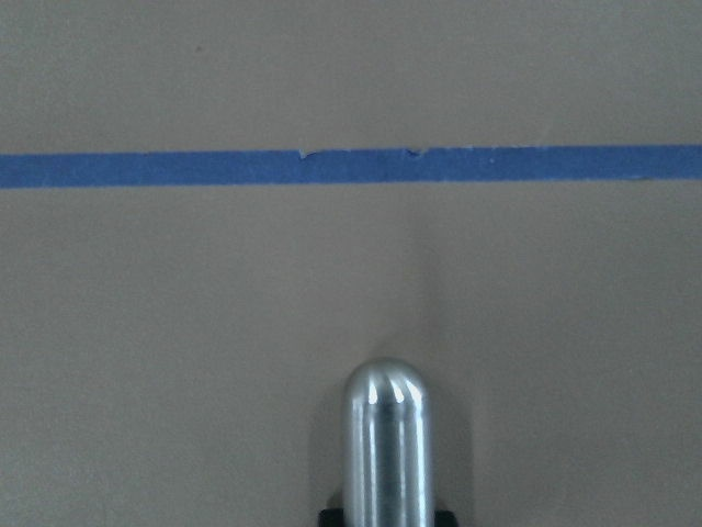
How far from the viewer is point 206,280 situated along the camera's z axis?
14.9cm

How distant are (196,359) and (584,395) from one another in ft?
0.37

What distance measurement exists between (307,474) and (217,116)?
0.354 ft

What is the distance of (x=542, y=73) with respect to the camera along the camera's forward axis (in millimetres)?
145

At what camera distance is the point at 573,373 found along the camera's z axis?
0.489ft

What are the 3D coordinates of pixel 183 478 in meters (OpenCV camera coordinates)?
(-0.050, 0.063, 0.152)

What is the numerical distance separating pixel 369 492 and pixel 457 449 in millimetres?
30

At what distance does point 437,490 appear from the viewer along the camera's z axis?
15.0cm

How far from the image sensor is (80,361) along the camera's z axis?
0.15 metres

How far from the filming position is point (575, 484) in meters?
0.15

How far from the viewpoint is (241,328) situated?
150 mm

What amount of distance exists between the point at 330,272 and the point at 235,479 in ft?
0.22

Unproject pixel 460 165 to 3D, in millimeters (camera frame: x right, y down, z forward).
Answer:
(31, -29, 146)

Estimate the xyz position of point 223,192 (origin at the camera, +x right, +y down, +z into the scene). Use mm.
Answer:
(-37, -21, 148)

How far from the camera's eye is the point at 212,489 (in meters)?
0.15

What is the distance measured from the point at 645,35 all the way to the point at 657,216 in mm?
52

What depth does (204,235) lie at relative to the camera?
0.15 meters
